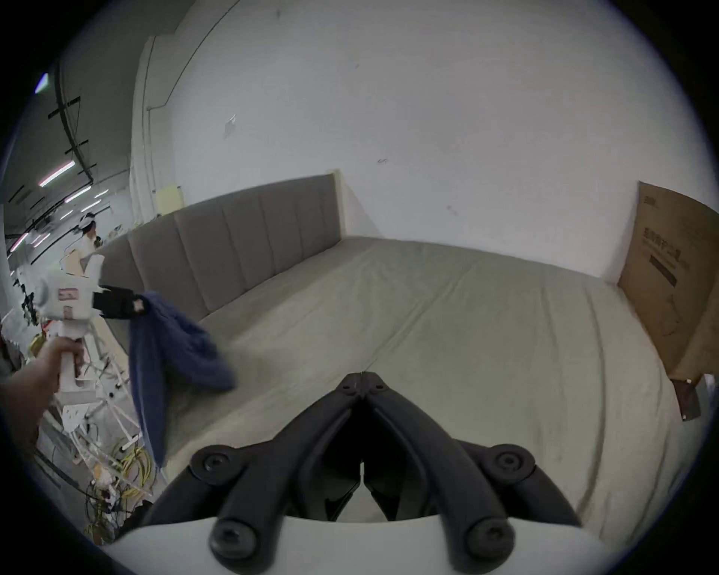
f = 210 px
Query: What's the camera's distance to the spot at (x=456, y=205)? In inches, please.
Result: The depth is 32.5 in.
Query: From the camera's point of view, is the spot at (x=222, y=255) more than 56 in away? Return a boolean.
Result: False
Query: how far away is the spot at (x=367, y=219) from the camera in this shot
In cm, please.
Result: I'd estimate 109.5 cm.
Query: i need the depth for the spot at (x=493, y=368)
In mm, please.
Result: It's roughly 336 mm from the lens.
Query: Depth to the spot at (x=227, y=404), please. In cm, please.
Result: Close to 31.3 cm.
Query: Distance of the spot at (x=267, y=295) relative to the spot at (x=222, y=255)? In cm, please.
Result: Close to 21.1 cm.
